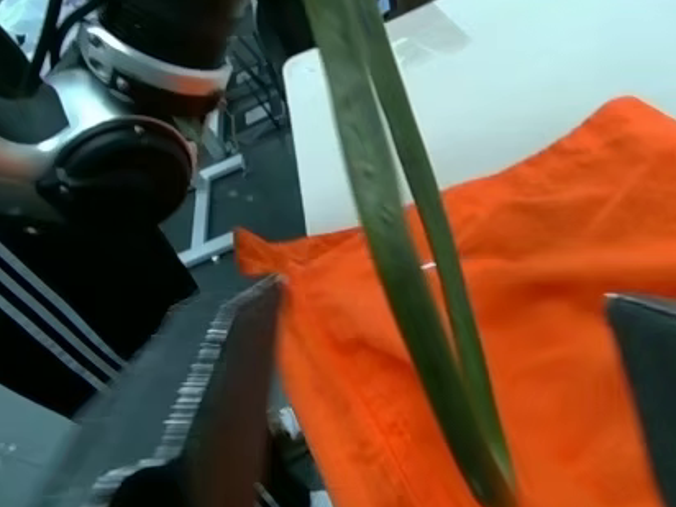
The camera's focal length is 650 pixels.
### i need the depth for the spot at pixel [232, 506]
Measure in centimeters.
7.3 cm from the camera.

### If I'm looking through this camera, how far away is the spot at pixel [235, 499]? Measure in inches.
About 2.9 in from the camera.

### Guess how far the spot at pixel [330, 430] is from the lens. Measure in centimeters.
The depth is 26.7 cm.

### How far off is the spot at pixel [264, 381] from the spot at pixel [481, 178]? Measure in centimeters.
That's roughly 30.9 cm.

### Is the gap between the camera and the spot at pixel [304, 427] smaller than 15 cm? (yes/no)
no

